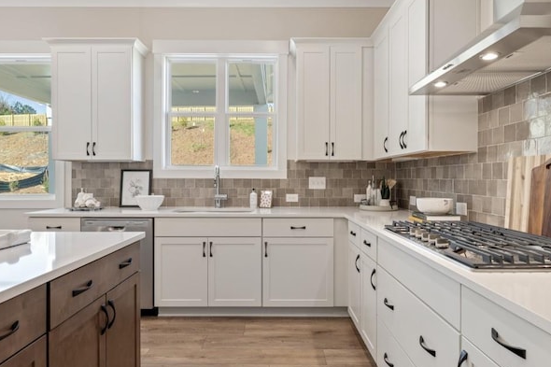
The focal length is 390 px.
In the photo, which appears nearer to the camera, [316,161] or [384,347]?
[384,347]

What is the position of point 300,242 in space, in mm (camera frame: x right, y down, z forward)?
(214, 507, 3314)

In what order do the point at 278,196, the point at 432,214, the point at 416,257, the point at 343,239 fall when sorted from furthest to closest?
1. the point at 278,196
2. the point at 343,239
3. the point at 432,214
4. the point at 416,257

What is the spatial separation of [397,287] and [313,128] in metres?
1.98

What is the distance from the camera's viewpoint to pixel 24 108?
13.5ft

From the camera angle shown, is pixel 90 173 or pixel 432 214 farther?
pixel 90 173

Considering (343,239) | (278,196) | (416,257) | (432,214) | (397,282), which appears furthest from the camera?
(278,196)

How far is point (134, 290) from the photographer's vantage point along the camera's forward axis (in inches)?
79.4

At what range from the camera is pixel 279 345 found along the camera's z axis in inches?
111

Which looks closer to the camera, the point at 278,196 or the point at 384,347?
the point at 384,347

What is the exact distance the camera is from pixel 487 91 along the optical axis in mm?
2165

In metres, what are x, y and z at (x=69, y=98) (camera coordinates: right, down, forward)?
(-1.92, -0.79, 3.62)

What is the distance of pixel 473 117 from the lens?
240 centimetres

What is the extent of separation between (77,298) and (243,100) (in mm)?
2906

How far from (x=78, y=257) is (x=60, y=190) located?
9.62ft

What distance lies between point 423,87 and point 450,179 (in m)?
0.97

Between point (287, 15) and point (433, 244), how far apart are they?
3.06 metres

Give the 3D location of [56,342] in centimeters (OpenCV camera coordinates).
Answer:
(-74, 54, 131)

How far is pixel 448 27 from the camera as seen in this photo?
2.26 meters

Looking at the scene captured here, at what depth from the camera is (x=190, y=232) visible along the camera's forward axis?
3328 millimetres

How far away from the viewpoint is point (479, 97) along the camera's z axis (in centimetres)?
238

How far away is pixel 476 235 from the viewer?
1711 mm

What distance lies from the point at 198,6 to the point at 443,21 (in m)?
2.55
